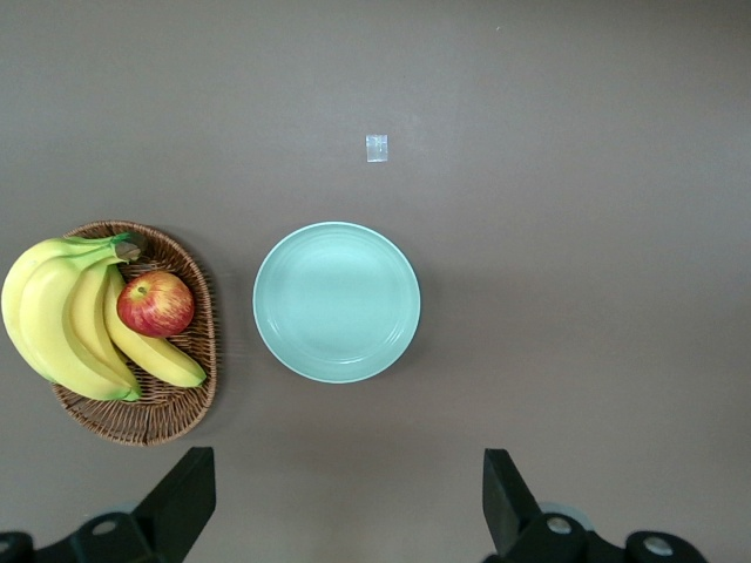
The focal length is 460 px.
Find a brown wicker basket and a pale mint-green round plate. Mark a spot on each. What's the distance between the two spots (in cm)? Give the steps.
Brown wicker basket: at (168, 411), depth ≈ 57.8 cm
Pale mint-green round plate: at (337, 290), depth ≈ 55.8 cm
Offset across the image ≈ 26.7 cm
Depth offset = 57.8 − 55.8 = 2.0 cm
Total distance = √(offset across the image² + depth offset²) = √(26.7² + 2.0²) = 26.8 cm
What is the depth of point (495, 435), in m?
0.601
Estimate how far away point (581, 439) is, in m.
0.601
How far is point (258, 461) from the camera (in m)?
0.611
